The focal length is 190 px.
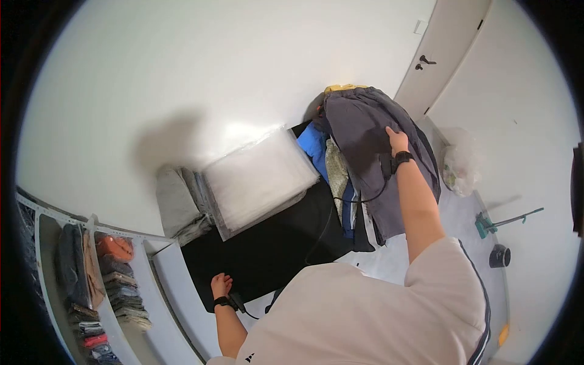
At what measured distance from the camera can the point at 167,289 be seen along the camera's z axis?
1.05 metres

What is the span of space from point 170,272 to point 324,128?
1.44m

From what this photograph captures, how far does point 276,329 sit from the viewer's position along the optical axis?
0.660 feet

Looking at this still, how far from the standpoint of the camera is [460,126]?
4.374ft

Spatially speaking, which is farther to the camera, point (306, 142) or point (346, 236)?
point (306, 142)

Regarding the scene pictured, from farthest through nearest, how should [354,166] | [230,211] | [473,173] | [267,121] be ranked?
[473,173], [267,121], [230,211], [354,166]

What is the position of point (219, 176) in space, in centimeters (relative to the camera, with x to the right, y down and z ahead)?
(-35.9, -5.8, 76.4)

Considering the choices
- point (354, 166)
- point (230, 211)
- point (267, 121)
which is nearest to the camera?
point (354, 166)

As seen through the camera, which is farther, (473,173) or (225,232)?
(473,173)

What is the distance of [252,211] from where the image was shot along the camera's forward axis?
27.80 inches

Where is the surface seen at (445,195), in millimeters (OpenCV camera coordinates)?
(1537, 61, 1565)

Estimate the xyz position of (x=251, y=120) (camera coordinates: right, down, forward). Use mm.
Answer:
(-219, -302, 754)

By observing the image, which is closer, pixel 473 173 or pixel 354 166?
pixel 354 166

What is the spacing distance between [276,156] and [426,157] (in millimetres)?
606

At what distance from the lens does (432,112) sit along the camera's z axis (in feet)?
5.40

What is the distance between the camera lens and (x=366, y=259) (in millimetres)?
1368

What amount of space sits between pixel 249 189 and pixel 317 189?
10.83 inches

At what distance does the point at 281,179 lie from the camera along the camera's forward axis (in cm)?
74.8

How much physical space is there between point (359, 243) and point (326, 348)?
0.58 m

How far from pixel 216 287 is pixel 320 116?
2.624 ft

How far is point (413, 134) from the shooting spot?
541mm

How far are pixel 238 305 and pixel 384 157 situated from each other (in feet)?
2.05

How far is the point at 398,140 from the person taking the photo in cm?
49.0
